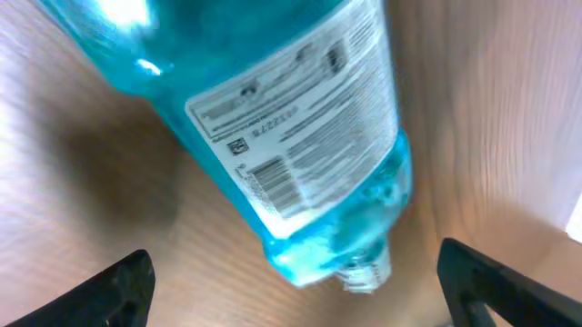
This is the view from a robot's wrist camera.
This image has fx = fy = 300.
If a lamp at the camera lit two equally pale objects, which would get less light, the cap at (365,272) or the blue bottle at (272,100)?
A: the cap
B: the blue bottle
A: the cap
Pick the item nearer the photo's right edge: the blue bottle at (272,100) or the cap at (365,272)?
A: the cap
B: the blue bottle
A: the cap
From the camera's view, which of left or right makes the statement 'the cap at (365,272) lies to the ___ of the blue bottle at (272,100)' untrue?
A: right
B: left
B: left
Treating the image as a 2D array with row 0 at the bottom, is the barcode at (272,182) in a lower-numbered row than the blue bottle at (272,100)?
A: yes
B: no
A: yes
